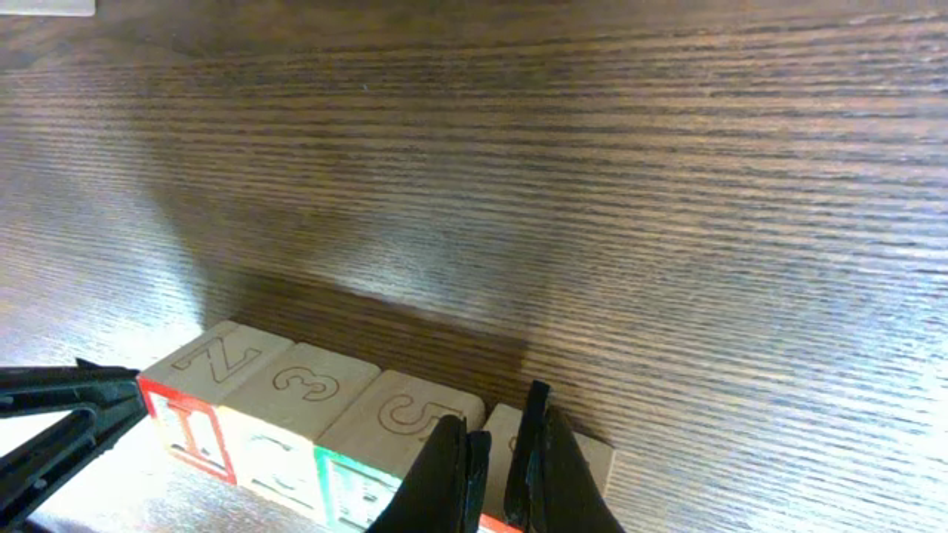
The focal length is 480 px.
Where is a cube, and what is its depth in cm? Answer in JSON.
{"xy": [185, 384], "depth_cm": 12.6}
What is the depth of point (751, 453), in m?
0.099
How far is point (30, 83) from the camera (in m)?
0.145
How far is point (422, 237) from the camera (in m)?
0.110
